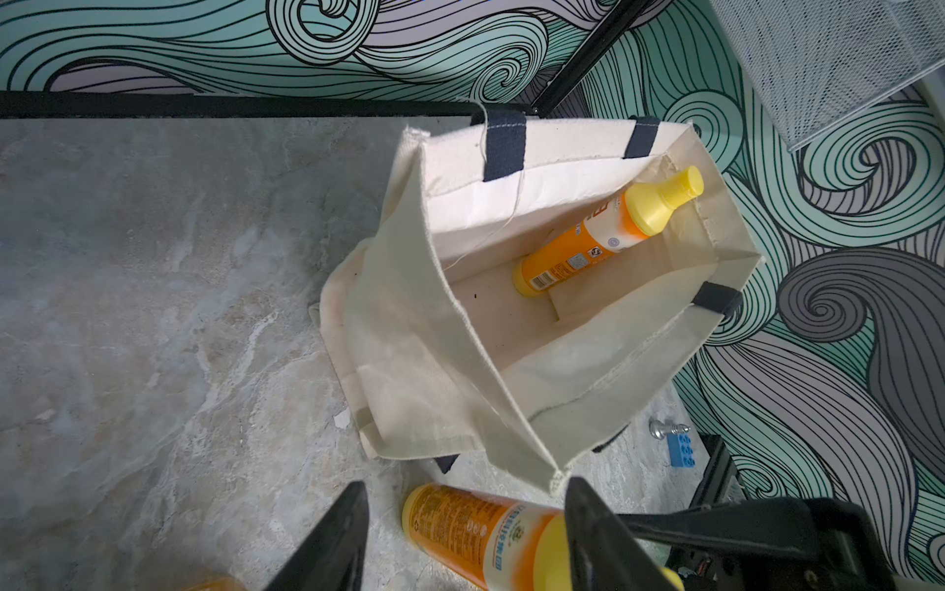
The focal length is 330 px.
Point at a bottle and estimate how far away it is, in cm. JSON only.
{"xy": [631, 218], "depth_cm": 33.2}
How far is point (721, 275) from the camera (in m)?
0.302
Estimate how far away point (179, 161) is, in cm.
30.5
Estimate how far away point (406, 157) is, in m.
0.136
